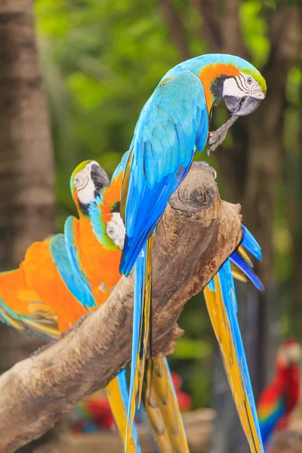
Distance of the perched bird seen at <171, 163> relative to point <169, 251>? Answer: Around 16cm
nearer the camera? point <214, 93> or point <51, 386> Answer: Point <214, 93>
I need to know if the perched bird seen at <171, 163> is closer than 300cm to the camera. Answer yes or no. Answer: Yes
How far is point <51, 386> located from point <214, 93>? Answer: Around 73cm
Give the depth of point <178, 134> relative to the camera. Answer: Around 161cm
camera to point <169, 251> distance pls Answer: Around 162cm
